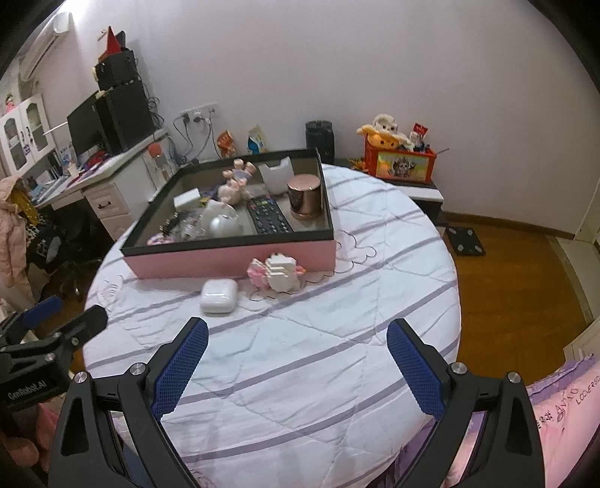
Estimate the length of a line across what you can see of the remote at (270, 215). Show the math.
True span ~ 4.3 cm
Opposite edges: (254, 224), (281, 210)
Apparent span = sqrt((281 - 254)**2 + (224 - 210)**2) = 30 px
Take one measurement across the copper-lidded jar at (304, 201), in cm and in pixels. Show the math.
True span ~ 6.5 cm
Opposite edges: (303, 173), (306, 219)
Apparent span = sqrt((306 - 303)**2 + (219 - 173)**2) = 46 px
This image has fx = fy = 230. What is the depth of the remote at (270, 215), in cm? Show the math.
Distance = focal length * true span / apparent span = 230 * 4.3 / 30 = 33.0 cm
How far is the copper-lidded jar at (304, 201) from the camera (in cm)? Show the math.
Distance = focal length * true span / apparent span = 230 * 6.5 / 46 = 32.5 cm
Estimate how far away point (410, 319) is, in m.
0.21
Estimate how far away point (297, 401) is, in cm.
16.8
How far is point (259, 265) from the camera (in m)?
0.24
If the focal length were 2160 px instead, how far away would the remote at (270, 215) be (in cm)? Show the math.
Distance = focal length * true span / apparent span = 2160 * 4.3 / 30 = 309.6 cm
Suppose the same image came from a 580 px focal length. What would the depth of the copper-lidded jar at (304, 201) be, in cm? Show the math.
Distance = focal length * true span / apparent span = 580 * 6.5 / 46 = 82.0 cm
